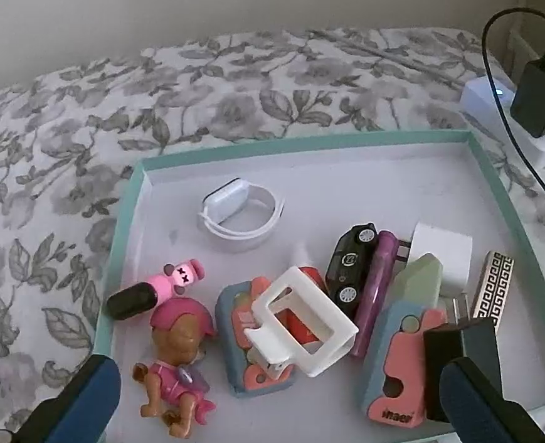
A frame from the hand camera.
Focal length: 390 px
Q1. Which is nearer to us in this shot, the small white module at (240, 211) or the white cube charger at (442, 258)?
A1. white cube charger

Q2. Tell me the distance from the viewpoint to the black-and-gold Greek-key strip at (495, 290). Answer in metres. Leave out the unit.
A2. 0.223

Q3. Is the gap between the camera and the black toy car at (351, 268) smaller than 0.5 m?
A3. Yes.

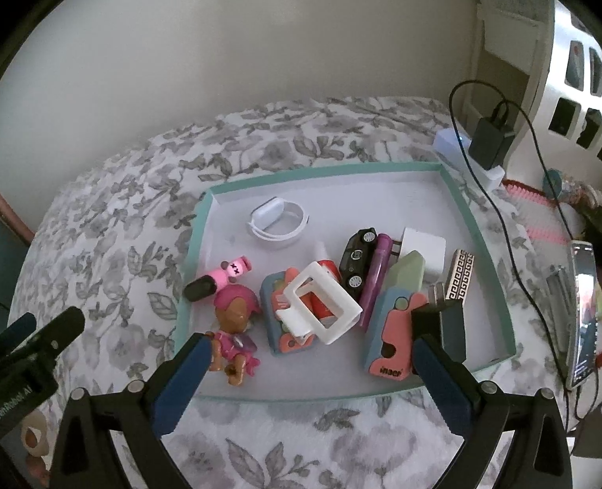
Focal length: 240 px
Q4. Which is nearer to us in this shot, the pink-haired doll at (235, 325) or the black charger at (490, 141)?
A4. pink-haired doll

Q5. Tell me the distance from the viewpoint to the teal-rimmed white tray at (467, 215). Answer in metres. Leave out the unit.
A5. 0.214

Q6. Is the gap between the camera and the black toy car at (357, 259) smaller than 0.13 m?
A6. No.

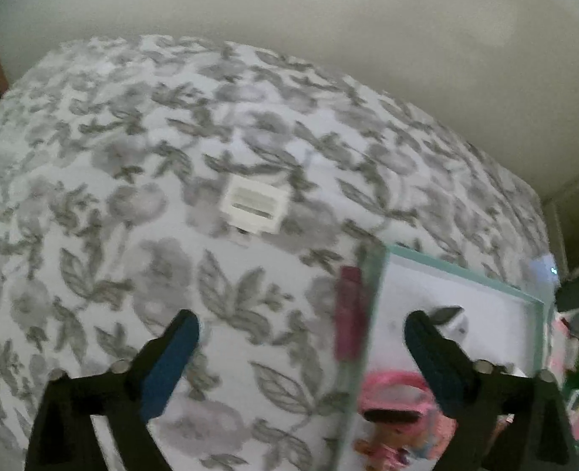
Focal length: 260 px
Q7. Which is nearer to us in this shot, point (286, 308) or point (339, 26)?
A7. point (286, 308)

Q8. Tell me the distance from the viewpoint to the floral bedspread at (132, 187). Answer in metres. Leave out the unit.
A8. 0.221

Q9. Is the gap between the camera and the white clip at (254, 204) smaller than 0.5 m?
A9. Yes.

